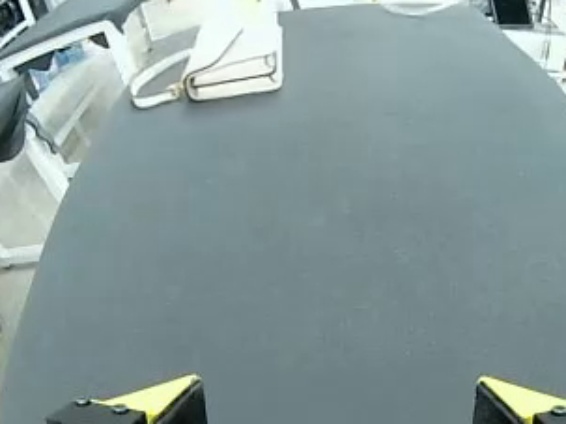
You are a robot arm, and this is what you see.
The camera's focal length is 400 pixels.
With the point at (66, 327) set to zero depth, the point at (269, 150) sits at 11.7 centimeters.
The bag seen at (228, 56) appears at a camera distance of 54.5 centimeters.
When the point at (344, 219) and the point at (520, 77) are compared by camera distance, the farther is the point at (520, 77).
